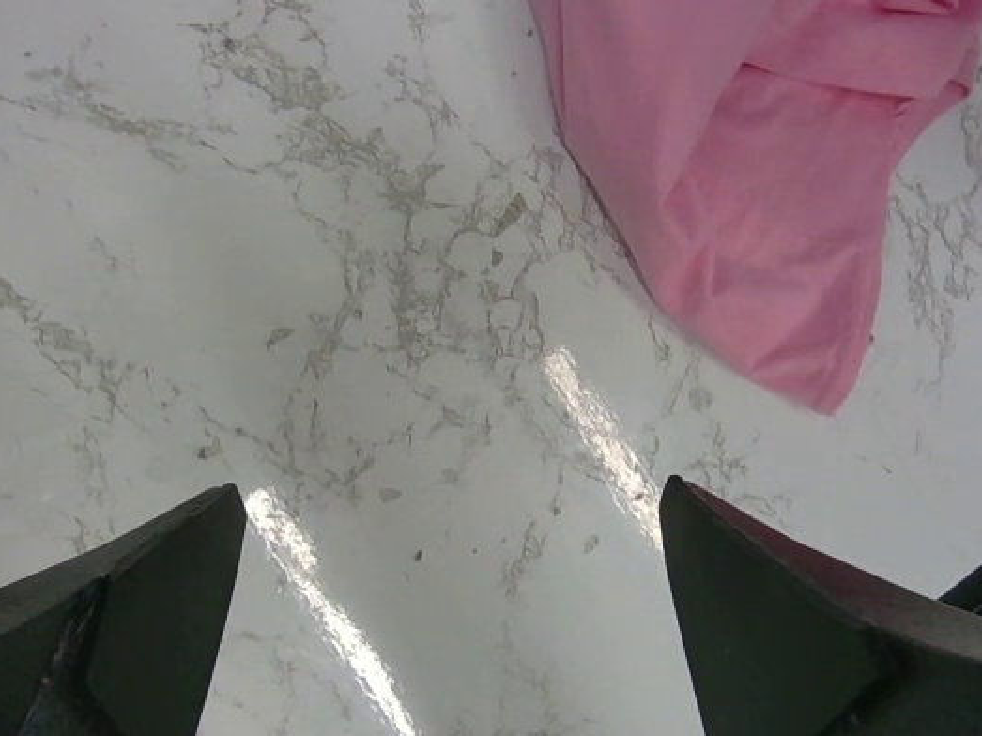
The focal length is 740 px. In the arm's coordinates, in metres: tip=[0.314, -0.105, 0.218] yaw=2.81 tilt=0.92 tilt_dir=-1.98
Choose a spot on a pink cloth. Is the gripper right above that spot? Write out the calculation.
Pink cloth: at (742, 96)
Going straight down, the gripper lands at: (405, 463)
Offset right in the image ≈ 0.170 m
Offset up in the image ≈ 0.185 m
Image right, in the arm's axes = (cos(yaw), sin(yaw)) = (cos(2.81), sin(2.81)) = (-0.946, 0.326)
Image up, in the arm's axes = (-sin(yaw), cos(yaw)) = (-0.326, -0.946)
Move = offset right × image right + offset up × image up = 0.170 × (-0.946, 0.326) + 0.185 × (-0.326, -0.946) = (-0.221, -0.120) m
New position = tip + move = (0.314, -0.105) + (-0.221, -0.120) = (0.093, -0.225) m
Length of the move = √((-0.221)² + (-0.120)²) = 0.251 m
Lined up (within 0.02 m)? 0.251 ≥ 0.02, so no
